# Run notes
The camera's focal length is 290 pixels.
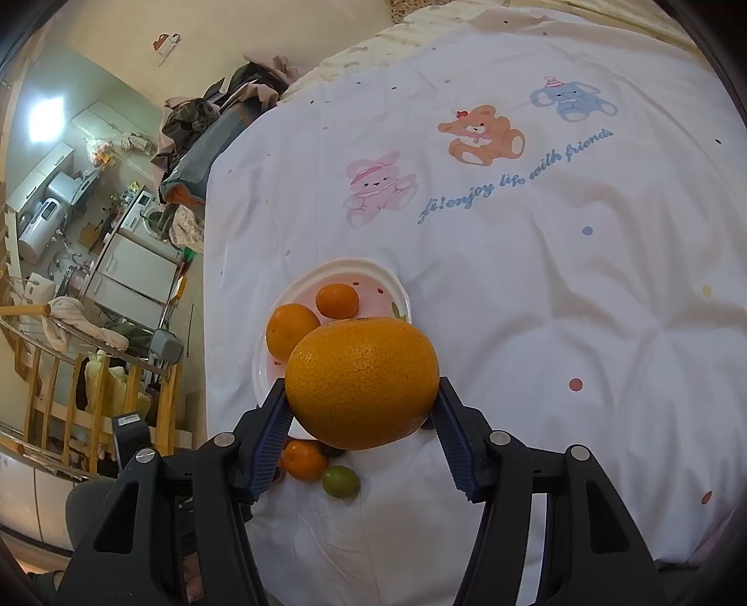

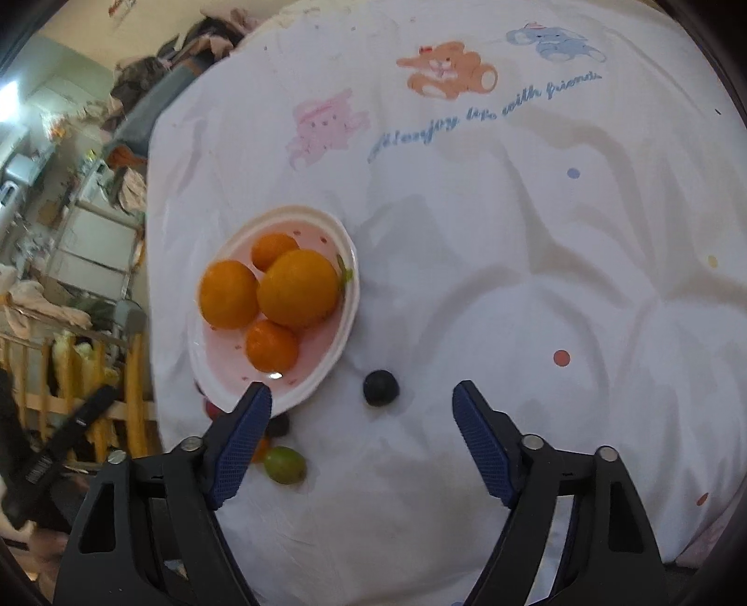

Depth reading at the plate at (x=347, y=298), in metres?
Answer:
approx. 0.20 metres
